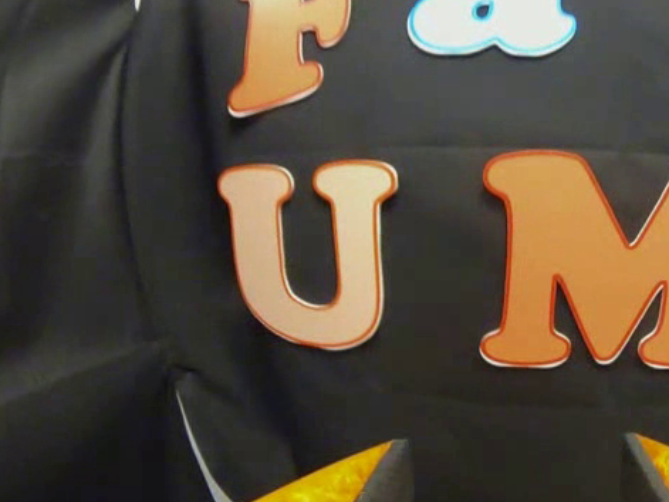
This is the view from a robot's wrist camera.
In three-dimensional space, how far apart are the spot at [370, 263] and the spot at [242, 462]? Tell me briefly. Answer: About 24.4 in apart.
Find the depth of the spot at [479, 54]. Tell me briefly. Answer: Depth: 21.1 in.
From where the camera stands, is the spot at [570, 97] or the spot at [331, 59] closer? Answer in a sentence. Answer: The spot at [570, 97] is the nearer one.
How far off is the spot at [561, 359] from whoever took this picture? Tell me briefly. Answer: Approximately 20.3 in.
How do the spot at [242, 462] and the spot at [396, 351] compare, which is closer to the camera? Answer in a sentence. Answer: The spot at [396, 351] is closer.
